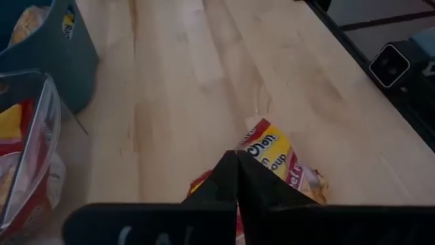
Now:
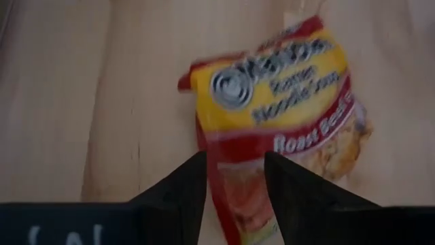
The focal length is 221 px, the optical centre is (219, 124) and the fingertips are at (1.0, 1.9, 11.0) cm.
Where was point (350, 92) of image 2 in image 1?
[297, 163]
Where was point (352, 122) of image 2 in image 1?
[306, 184]
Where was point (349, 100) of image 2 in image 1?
[299, 169]
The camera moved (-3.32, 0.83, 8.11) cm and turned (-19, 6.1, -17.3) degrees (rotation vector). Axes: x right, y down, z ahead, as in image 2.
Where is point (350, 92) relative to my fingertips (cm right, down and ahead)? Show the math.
Same point in image 1: (297, 163)
Lens distortion: small
Without the rotation = (297, 163) rotated by (19, -6.1, 17.3) degrees = (267, 107)
Parallax in x = 267 - 350 = -83 px
Pixels from centre = 267 - 219 = 48 px
Depth = (focal length · move right - pixels from centre · move ahead) / parallax = (221 · (-3.32) - 48 · 8.11) / (-83) = (-733.72 - 389.28) / (-83) = -1123 / (-83) = 13.5 cm
Right of the camera = (x - centre x) · depth / focal length = (350 - 219) · 13.5 / 221 = 8.0 cm
Down from the camera = (y - centre y) · depth / focal length = (92 - 124) · 13.5 / 221 = -2.0 cm
From the fingertips = (right, down, depth) - fingertips = (8.0, -2.0, 13.5) - (1.0, 1.9, 11.0) = (7.0, -3.9, 2.5) cm
Is that point where the fingertips would close? no
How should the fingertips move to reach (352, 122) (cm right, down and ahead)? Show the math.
Same point in image 1: (306, 184)
Lens distortion: small
Without the rotation = (306, 184) rotated by (19, -6.1, 17.3) degrees = (267, 127)
Parallax in x = 267 - 352 = -85 px
Pixels from centre = 267 - 219 = 48 px
Depth = (focal length · move right - pixels from centre · move ahead) / parallax = (221 · (-3.32) - 48 · 8.11) / (-85) = (-733.72 - 389.28) / (-85) = -1123 / (-85) = 13.2 cm
Right of the camera ≈ 8.1 cm
Down from the camera ≈ -0.1 cm
From the fingertips = (right, down, depth) - fingertips = (8.1, -0.1, 13.2) - (1.0, 1.9, 11.0) = (7.1, -2.0, 2.2) cm
Is that point where the fingertips would close? no
